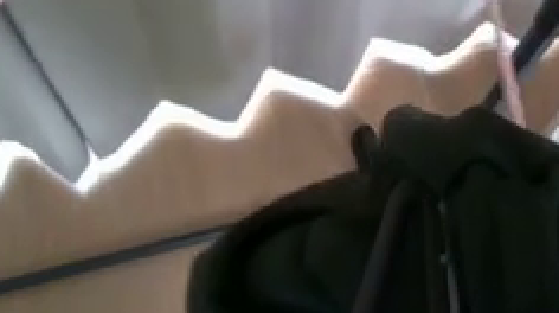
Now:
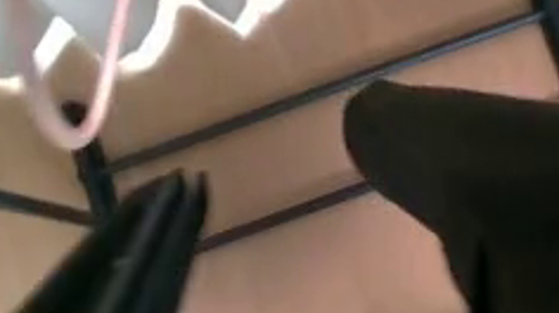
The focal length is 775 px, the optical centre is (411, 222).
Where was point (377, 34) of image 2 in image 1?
[214, 200]
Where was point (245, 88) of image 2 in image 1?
[72, 240]
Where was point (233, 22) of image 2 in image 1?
[72, 179]
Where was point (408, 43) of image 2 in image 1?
[243, 211]
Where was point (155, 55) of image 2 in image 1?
out of view
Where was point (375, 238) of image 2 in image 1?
out of view
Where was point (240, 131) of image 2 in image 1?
[61, 282]
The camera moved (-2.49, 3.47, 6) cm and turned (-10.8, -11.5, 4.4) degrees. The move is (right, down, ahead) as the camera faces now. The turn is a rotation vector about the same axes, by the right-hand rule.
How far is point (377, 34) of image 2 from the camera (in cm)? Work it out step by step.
Same point in image 1: (214, 200)
Lens distortion: small
Without the rotation = (214, 200) rotated by (10.8, 11.5, -4.4) degrees = (365, 63)
Parallax in y = 63 - 34 = 29 px
Pixels from centre = 63 - 222 = -159 px
Depth = (focal length · move down - pixels from centre · move ahead) / parallax = (775 · 3.47 - (-159) · 6) / 29 = (2689.25 - (-954)) / 29 = 3643.25 / 29 = 125.6 cm
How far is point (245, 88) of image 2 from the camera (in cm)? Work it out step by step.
Same point in image 1: (72, 240)
Lens distortion: small
Without the rotation = (72, 240) rotated by (10.8, 11.5, -4.4) degrees = (239, 115)
Parallax in y = 115 - 88 = 27 px
Pixels from centre = 115 - 222 = -107 px
Depth = (focal length · move down - pixels from centre · move ahead) / parallax = (775 · 3.47 - (-107) · 6) / 27 = (2689.25 - (-642)) / 27 = 3331.25 / 27 = 123.4 cm
